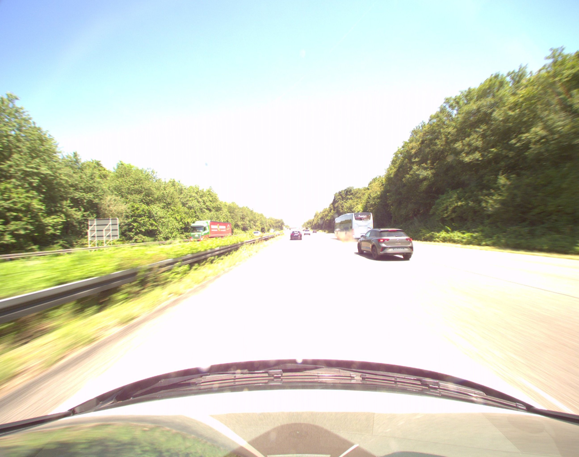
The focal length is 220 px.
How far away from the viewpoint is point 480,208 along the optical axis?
20131 millimetres

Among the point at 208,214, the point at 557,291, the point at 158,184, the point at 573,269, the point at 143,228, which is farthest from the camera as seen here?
the point at 208,214

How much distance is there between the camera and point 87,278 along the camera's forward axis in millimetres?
3819

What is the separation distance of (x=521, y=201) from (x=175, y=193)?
201ft

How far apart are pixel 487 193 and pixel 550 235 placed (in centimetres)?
745

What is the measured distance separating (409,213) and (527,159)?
1949 cm

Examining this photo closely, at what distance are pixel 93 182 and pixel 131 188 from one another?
7.48 m

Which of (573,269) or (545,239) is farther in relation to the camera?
(545,239)

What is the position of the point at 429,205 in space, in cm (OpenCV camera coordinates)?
(1925, -309, 3069)

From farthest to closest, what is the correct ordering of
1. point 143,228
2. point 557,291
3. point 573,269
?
point 143,228
point 573,269
point 557,291

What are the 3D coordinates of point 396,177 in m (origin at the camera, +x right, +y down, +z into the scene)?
(18.10, -8.74, 38.15)

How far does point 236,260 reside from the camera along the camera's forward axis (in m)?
10.3

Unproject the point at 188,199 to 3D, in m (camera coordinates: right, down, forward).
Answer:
(-29.97, -7.79, 61.69)

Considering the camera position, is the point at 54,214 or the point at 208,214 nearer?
the point at 54,214

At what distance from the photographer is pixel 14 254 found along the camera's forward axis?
21.0 meters

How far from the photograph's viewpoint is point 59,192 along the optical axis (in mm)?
28352

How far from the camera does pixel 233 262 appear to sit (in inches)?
400

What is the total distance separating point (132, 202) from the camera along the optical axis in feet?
133

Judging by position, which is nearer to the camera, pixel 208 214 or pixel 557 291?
pixel 557 291

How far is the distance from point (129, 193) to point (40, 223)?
65.1ft

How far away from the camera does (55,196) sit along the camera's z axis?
2685 cm

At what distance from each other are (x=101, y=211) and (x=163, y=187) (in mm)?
14368

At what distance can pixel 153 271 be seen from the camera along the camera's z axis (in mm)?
5330
